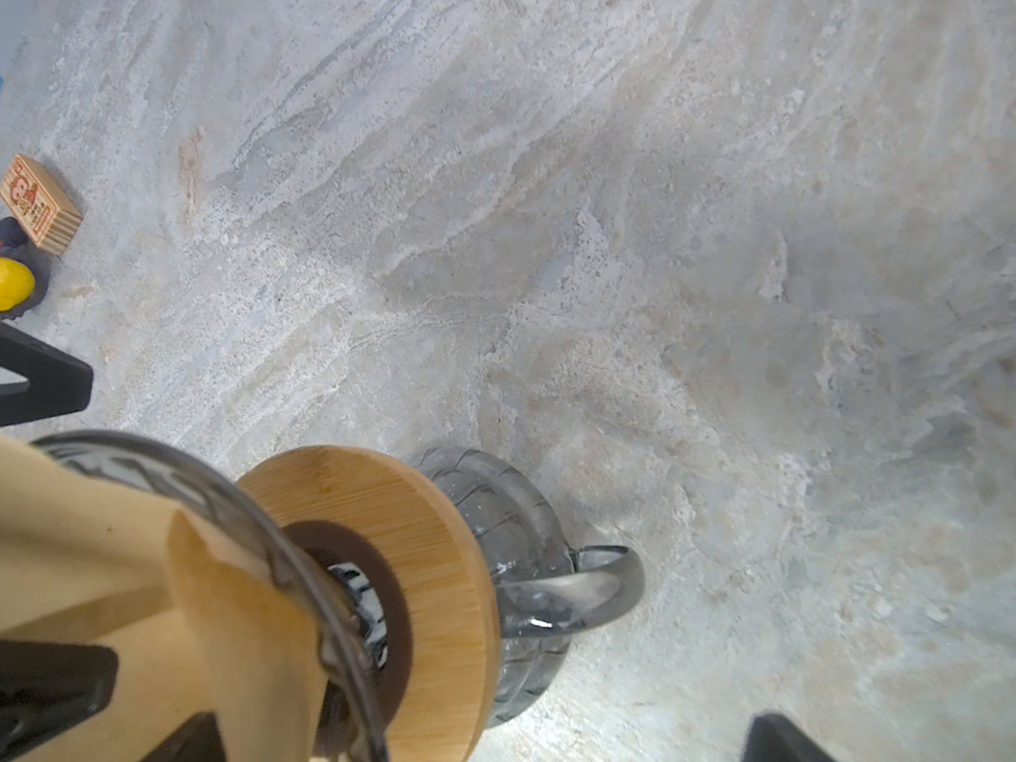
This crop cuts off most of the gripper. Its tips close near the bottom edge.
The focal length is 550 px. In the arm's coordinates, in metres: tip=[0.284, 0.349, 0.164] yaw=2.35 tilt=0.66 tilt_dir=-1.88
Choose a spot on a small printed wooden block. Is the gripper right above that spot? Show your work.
Small printed wooden block: at (36, 199)
Spot straight below the gripper: (603, 592)
Error right in the picture ~ -0.344 m
Error up in the picture ~ 0.214 m
Picture right, in the arm's axes = (cos(yaw), sin(yaw)) = (cos(2.35), sin(2.35)) = (-0.703, 0.711)
Picture up, in the arm's axes = (-sin(yaw), cos(yaw)) = (-0.711, -0.703)
Move = error right * picture right + error up * picture up = -0.344 * (-0.703, 0.711) + 0.214 * (-0.711, -0.703) = (0.090, -0.395) m
New position = tip + move = (0.284, 0.349) + (0.090, -0.395) = (0.374, -0.046) m
Distance to move = sqrt(0.090**2 + (-0.395)**2) = 0.405 m
Lined up (within 0.02 m)? 0.405 >= 0.02, so no
